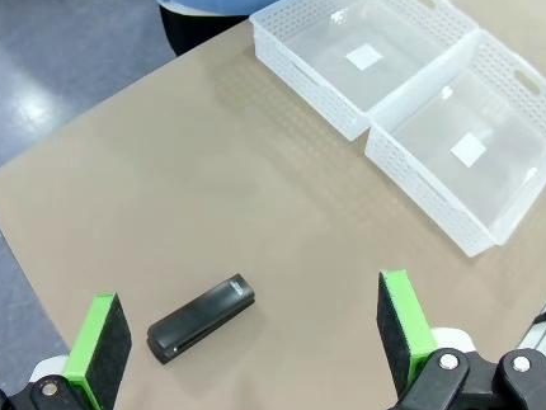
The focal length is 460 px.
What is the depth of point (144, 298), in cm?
48.7
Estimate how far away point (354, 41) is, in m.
0.677
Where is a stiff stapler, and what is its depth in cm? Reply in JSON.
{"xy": [201, 319], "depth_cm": 43.3}
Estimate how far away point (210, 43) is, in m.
0.676
